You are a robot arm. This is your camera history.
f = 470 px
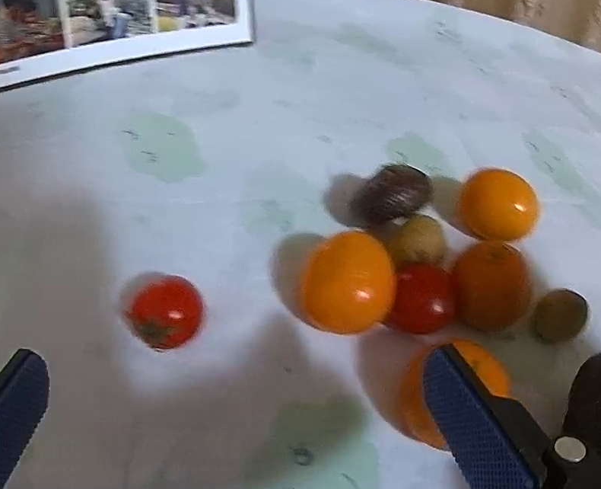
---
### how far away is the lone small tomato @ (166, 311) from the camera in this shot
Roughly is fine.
153mm.

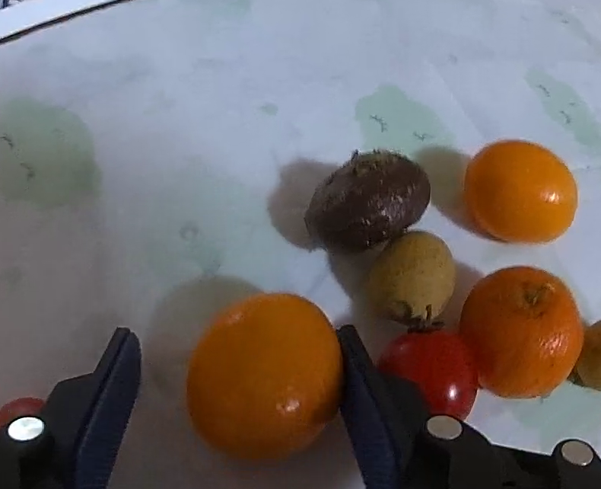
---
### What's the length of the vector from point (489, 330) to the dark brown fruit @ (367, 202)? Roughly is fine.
49mm.

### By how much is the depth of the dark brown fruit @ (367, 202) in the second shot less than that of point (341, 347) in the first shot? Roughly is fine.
46mm.

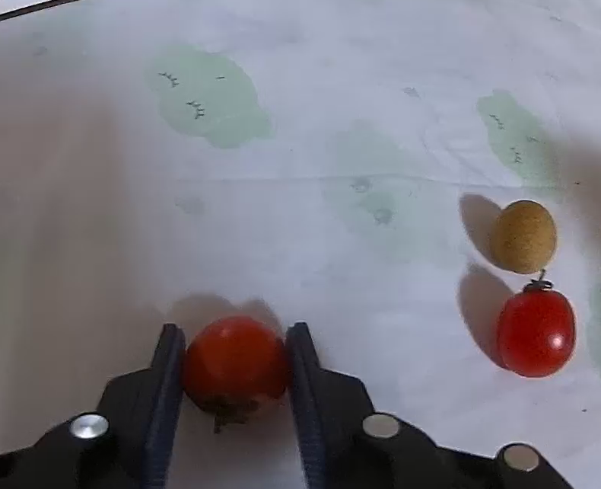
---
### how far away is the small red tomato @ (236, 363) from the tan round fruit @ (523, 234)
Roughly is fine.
109mm.

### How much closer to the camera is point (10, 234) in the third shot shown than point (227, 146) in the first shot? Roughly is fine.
120mm.

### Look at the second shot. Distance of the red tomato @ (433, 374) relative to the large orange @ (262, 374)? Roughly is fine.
44mm.

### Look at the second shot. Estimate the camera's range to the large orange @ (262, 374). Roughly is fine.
95mm.

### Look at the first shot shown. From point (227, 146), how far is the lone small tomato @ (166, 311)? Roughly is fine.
126mm.

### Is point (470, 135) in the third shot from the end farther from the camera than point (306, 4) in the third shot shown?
Yes.

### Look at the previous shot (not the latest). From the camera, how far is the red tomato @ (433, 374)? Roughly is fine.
110mm.

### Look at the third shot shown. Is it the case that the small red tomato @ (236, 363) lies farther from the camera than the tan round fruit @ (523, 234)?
No.

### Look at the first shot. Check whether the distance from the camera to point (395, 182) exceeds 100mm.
Yes.

